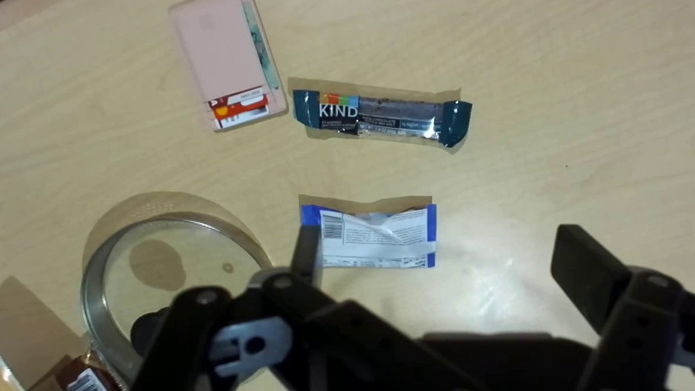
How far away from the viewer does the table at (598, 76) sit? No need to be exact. It's about 16 in away.
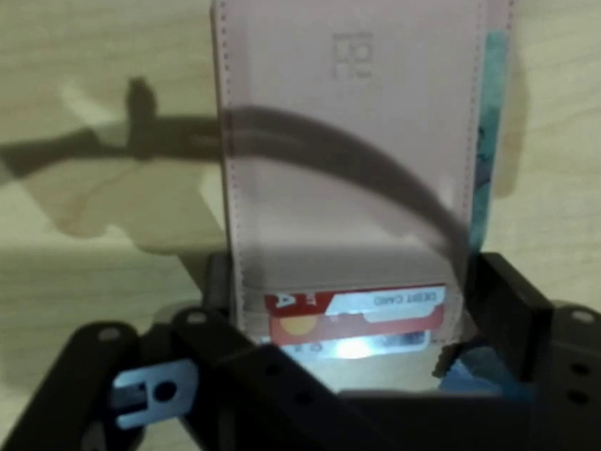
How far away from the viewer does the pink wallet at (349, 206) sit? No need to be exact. It's about 6 in away.
